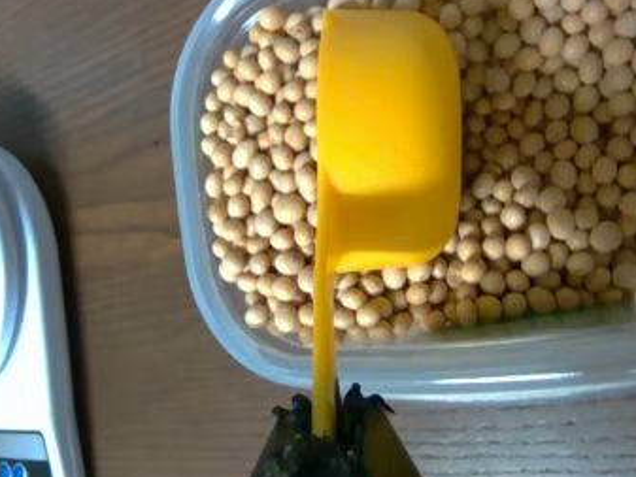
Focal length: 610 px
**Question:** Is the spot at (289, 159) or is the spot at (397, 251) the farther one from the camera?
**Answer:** The spot at (289, 159)

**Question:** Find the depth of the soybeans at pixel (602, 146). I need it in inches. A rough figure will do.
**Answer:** 6 inches

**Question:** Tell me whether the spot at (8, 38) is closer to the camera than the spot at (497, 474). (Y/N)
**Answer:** N

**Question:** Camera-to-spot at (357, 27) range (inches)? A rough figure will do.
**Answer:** 5 inches

